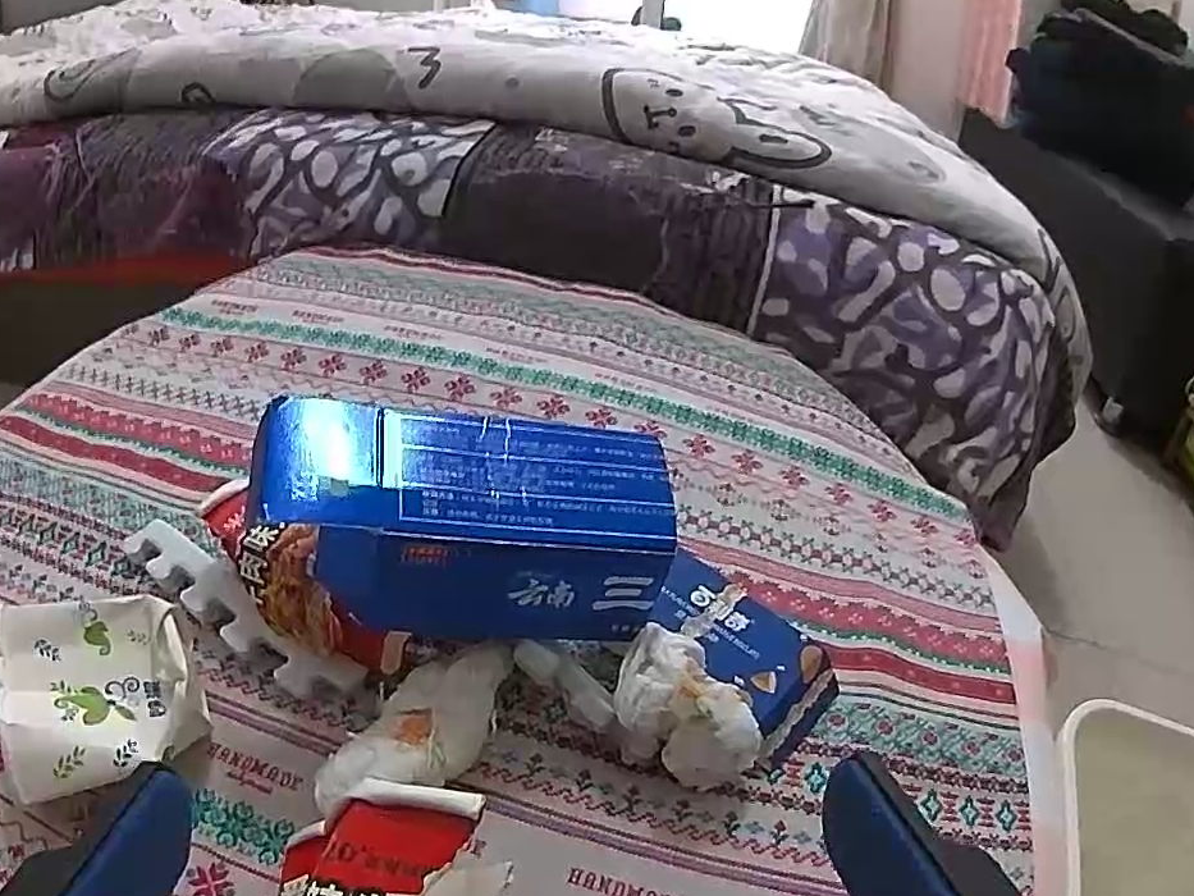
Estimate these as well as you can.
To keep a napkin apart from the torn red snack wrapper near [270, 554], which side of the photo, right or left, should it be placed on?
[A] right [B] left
[A]
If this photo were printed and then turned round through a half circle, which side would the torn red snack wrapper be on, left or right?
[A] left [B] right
[B]
